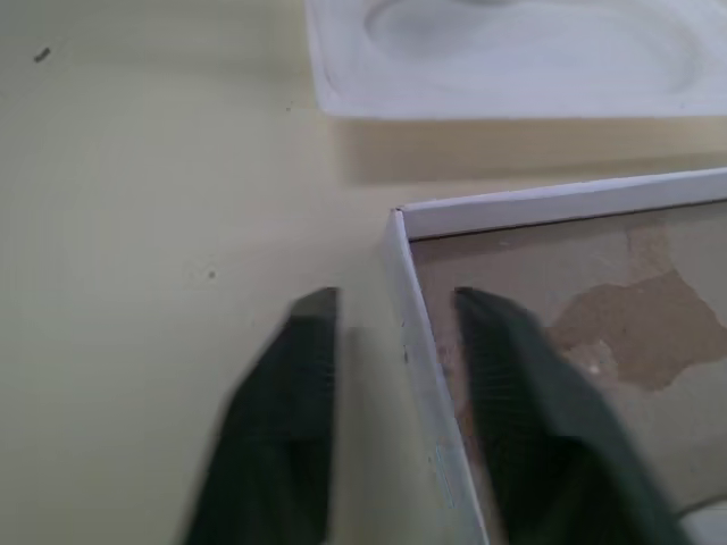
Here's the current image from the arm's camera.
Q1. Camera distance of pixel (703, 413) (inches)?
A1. 5 in.

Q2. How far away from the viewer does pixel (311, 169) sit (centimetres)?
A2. Its depth is about 14 cm.

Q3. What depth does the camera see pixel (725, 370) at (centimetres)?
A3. Maybe 14 cm.

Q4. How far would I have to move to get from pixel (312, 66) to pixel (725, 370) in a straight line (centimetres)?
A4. 17 cm or so.

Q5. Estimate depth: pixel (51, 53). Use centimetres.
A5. I'd estimate 14 cm.

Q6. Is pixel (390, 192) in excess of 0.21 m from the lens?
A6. No

